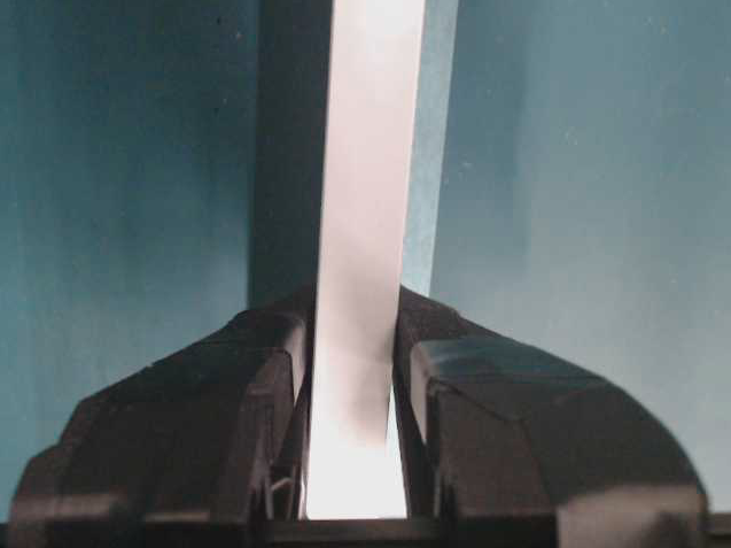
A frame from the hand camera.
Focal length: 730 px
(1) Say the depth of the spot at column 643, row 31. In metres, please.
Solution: around 0.161 metres
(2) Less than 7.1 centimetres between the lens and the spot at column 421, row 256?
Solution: no
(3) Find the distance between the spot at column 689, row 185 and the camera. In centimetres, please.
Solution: around 17.1 centimetres
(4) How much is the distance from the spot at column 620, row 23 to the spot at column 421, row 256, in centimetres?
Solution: around 6.8 centimetres
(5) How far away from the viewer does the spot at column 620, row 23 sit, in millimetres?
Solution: around 161 millimetres
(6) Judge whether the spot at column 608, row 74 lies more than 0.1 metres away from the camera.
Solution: yes
